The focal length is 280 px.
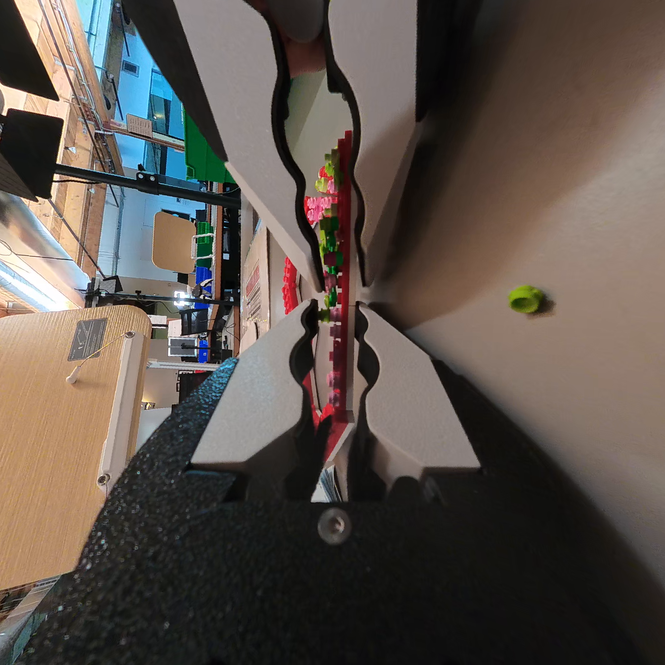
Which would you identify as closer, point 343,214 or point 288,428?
point 288,428

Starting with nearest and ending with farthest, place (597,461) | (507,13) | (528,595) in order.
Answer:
(528,595), (597,461), (507,13)

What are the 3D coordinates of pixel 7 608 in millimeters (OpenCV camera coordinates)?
(-4422, 3753, 3795)

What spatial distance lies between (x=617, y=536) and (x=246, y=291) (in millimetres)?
508

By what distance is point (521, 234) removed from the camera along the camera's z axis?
0.080 meters

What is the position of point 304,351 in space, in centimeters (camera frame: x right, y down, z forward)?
(-1.1, 0.7, 10.4)

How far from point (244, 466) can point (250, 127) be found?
0.103 metres

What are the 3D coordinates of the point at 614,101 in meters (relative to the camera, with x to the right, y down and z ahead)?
(0.063, -0.052, 0.062)

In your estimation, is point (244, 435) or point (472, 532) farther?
point (244, 435)

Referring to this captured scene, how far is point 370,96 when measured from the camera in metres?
0.088

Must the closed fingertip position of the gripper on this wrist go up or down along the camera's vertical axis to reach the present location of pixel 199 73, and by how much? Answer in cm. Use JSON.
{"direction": "up", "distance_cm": 6.4}

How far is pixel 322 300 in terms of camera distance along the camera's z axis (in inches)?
8.05

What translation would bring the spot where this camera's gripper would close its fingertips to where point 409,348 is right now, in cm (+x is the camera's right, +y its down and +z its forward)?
(2.8, 2.1, -5.2)

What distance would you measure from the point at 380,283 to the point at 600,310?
0.286ft

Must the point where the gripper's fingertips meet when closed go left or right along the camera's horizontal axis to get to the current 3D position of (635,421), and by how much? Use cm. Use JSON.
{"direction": "right", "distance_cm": 6.2}

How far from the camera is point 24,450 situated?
0.330 metres

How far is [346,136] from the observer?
128 mm

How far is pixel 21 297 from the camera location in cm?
325.0

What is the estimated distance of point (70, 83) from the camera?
15.911 ft

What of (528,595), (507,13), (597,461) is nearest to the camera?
(528,595)

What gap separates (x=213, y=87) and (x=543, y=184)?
101mm

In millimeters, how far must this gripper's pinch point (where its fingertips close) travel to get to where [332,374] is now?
41

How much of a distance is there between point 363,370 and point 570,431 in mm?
61

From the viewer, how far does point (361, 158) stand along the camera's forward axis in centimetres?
9.7

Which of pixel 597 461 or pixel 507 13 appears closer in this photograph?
pixel 597 461

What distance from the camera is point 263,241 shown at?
15.02 inches

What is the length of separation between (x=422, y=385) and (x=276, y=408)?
0.044m
